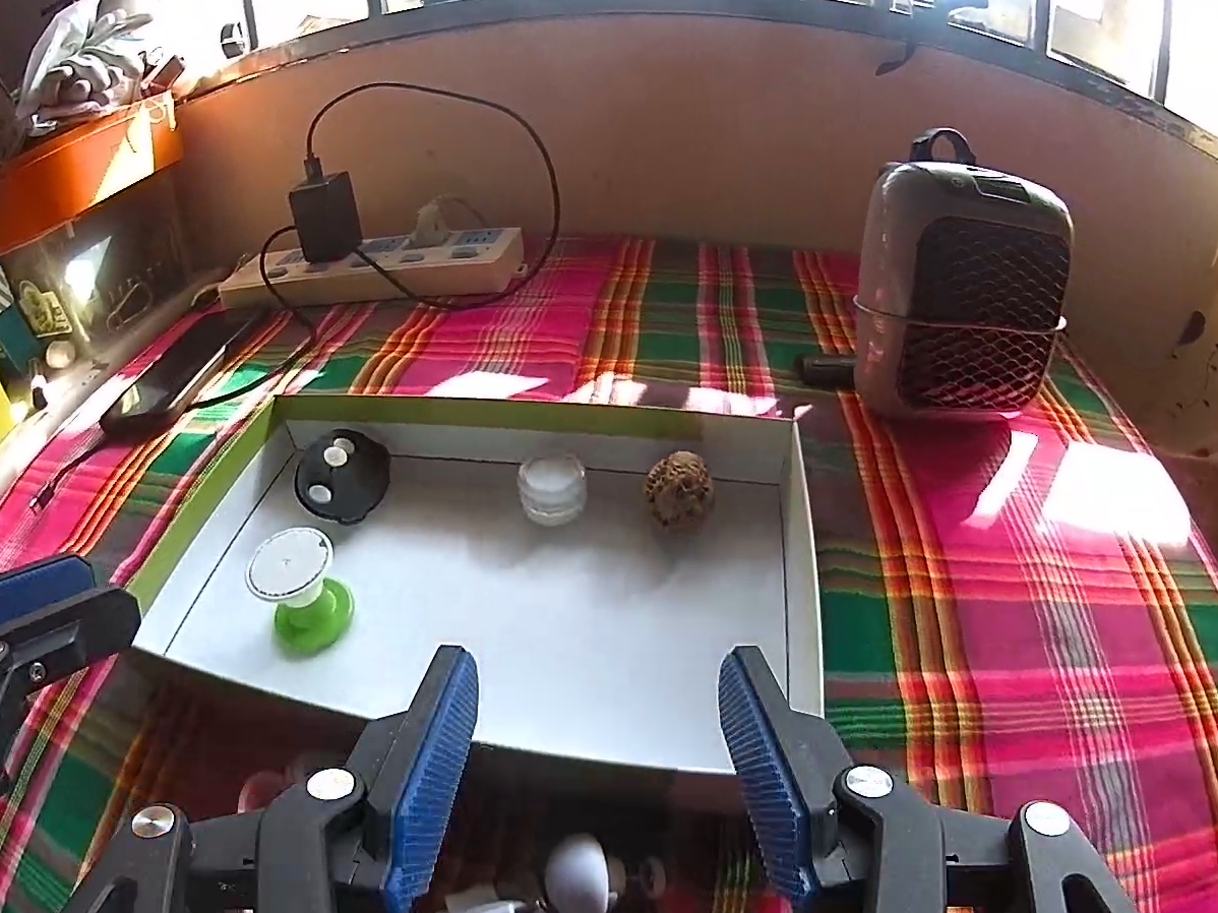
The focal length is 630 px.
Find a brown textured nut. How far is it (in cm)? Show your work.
Pixel: (679, 490)
Edges: (663, 458), (696, 525)
Span in the image = √((696 - 663)² + (525 - 458)²) = 75 px
Real span ≈ 2.7 cm
Distance = focal length · real span / span in the image = 630 · 2.7 / 75 = 22.7 cm
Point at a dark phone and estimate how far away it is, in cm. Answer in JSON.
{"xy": [181, 377], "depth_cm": 34.8}
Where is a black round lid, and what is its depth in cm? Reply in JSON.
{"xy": [341, 474], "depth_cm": 25.1}
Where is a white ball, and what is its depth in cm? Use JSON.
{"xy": [580, 881], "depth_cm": 13.3}
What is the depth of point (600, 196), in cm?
47.7
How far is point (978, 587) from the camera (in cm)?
21.8
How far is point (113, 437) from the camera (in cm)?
32.6
